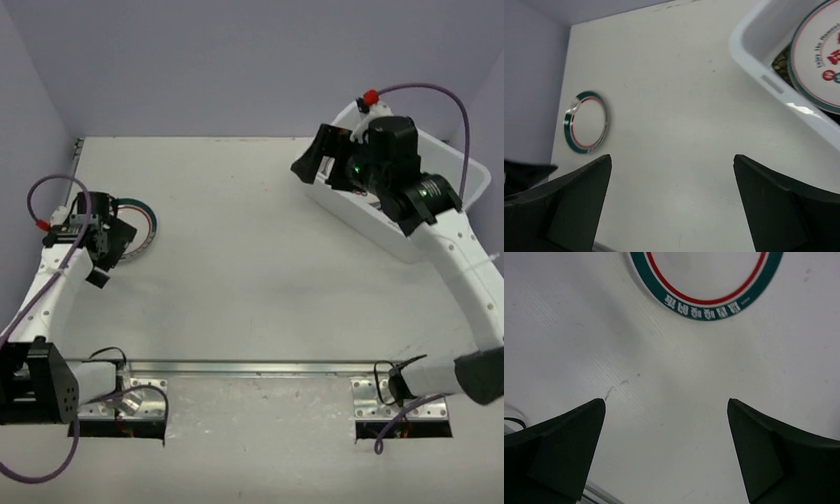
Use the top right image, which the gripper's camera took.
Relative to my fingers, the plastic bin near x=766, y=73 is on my right.
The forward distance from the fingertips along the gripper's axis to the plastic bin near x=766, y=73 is 17.0 centimeters.
